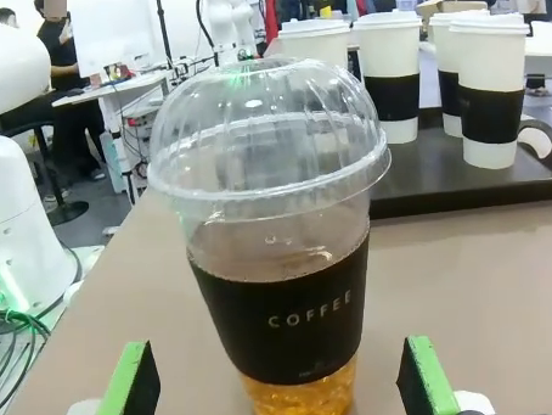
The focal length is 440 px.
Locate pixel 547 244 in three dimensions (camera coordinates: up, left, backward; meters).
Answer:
(-0.029, -0.229, -0.323)

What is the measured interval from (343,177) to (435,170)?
15.02 inches

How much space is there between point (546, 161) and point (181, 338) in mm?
440

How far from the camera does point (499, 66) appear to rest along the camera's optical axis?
0.40m

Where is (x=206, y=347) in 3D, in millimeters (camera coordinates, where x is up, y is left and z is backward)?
(-94, 47, -284)

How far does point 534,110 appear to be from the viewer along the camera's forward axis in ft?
11.26

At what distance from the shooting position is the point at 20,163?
1.788 feet

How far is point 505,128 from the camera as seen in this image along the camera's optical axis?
0.43 m

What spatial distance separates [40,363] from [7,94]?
1.284 feet

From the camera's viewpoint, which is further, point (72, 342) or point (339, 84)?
point (72, 342)

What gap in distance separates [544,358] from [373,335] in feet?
0.36

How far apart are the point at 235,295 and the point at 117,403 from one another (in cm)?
6.6

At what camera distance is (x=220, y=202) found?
0.429ft

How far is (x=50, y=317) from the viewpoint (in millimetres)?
554

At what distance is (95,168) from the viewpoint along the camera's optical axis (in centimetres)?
325.6

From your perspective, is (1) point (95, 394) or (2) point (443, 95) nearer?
(1) point (95, 394)

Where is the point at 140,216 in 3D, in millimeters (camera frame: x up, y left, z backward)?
(-9, 158, -497)

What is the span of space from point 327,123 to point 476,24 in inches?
13.86

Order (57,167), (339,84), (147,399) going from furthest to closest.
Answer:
(57,167)
(339,84)
(147,399)

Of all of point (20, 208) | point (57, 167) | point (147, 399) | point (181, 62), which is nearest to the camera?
point (147, 399)

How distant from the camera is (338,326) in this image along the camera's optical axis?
0.557ft

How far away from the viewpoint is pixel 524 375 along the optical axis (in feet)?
0.70

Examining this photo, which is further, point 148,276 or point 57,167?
point 57,167
